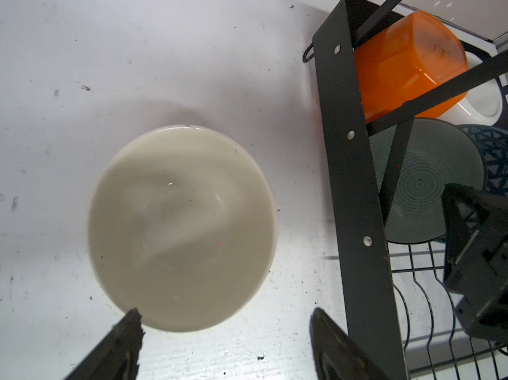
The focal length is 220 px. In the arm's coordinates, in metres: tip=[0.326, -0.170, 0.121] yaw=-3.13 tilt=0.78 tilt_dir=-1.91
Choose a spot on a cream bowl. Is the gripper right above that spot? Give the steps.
Cream bowl: at (183, 229)
Going straight down, the gripper lands at: (195, 297)
Error right in the image ≈ -0.002 m
Error up in the image ≈ 0.045 m
Image right, in the arm's axes = (cos(yaw), sin(yaw)) = (cos(-3.13), sin(-3.13)) = (-1.000, -0.012)
Image up, in the arm's axes = (-sin(yaw), cos(yaw)) = (0.012, -1.000)
Move = error right × image right + error up × image up = -0.002 × (-1.000, -0.012) + 0.045 × (0.012, -1.000) = (0.003, -0.045) m
New position = tip + move = (0.326, -0.170) + (0.003, -0.045) = (0.329, -0.215) m
Distance to move = √(0.003² + (-0.045)²) = 0.045 m
Lined up (within 0.02 m)? 0.045 ≥ 0.02, so no
